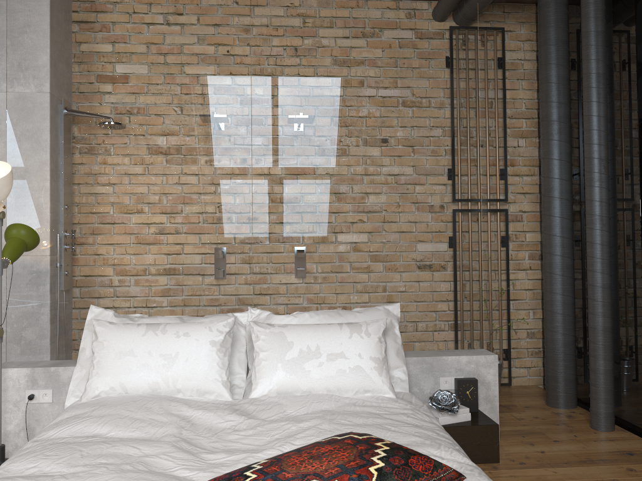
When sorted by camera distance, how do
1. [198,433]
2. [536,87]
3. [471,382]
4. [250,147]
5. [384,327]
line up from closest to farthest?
[198,433]
[384,327]
[471,382]
[250,147]
[536,87]

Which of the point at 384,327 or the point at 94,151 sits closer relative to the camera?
the point at 384,327

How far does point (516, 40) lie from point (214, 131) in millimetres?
2767

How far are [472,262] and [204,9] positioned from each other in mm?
2230

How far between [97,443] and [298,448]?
0.85 m

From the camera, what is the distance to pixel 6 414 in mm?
2982

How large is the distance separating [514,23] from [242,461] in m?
4.15

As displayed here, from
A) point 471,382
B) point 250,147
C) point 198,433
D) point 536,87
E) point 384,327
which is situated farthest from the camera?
point 536,87

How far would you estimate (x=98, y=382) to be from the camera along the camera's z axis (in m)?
2.61

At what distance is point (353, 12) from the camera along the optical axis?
340 centimetres

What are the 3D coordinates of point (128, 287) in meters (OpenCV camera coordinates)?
(-1.13, 0.28, 3.25)

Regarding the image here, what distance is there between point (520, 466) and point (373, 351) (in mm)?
957

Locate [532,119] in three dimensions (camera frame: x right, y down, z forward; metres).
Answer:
(1.74, -0.99, 4.58)

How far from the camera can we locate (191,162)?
3300 mm

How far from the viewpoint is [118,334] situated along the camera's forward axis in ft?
8.93

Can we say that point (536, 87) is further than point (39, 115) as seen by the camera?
Yes

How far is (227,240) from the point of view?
3305 millimetres

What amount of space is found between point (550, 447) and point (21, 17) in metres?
3.89

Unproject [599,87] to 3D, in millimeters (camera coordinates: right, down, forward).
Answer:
(1698, -930, 3388)

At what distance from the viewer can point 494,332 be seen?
174 inches

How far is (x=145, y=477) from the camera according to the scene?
172 centimetres

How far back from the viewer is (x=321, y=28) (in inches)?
133
